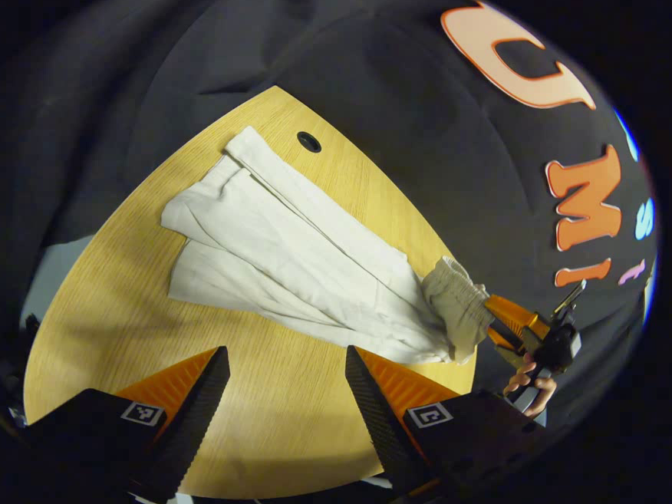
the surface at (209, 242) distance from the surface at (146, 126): 34.8 centimetres
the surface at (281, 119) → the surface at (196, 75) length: 18.7 centimetres
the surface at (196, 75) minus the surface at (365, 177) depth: -26.2 centimetres
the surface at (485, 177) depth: 49.2 centimetres
